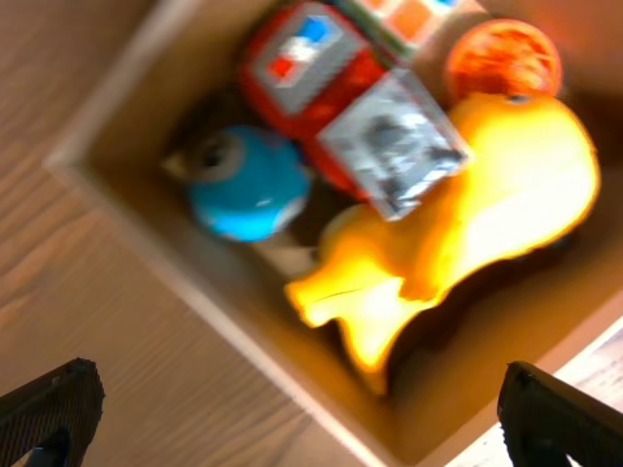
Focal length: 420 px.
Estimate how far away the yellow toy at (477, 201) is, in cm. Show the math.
Actual size ≈ 13.0 cm
Opposite edges: (341, 328), (573, 113)
Size in pixels = √((573 - 341)² + (328 - 113)²) = 316 px
Distance = focal length · actual size / size in pixels = 420 · 13.0 / 316 = 17.3 cm
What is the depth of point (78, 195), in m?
0.262
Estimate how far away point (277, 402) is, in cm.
26.8
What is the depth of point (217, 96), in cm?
23.9
